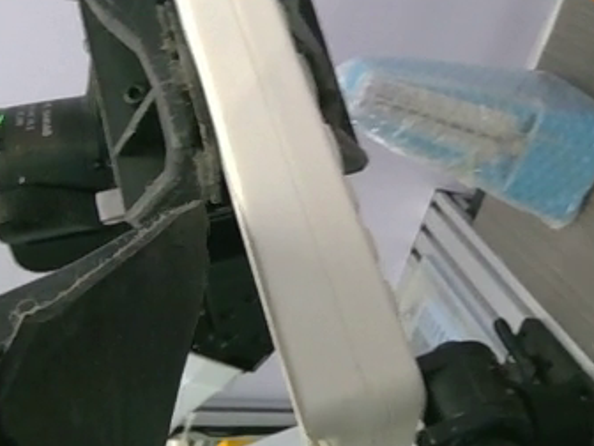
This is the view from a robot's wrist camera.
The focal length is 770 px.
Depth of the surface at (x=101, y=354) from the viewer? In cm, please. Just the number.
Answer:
10.9
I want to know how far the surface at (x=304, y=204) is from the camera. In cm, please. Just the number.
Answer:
13.4
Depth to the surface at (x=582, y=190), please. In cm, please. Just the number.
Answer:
57.9
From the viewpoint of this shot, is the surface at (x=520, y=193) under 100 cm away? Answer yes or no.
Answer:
yes
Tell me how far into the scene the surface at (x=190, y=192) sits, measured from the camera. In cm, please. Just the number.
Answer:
19.9
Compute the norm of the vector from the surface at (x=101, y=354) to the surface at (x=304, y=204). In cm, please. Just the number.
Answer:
4.3
